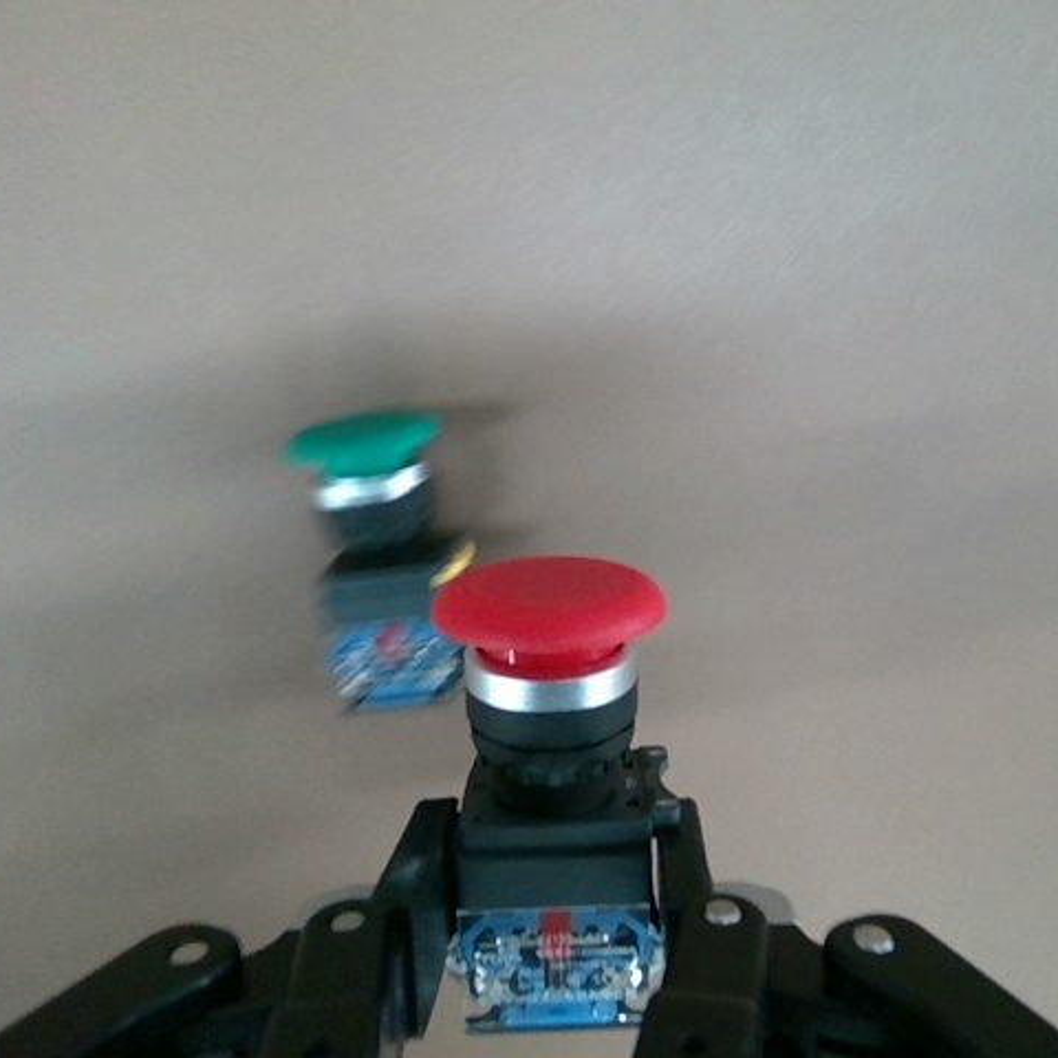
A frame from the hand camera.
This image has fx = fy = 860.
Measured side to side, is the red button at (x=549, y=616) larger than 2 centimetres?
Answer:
yes
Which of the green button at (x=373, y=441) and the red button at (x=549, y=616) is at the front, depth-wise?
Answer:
red button
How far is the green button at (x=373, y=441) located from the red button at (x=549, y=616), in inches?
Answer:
4.2
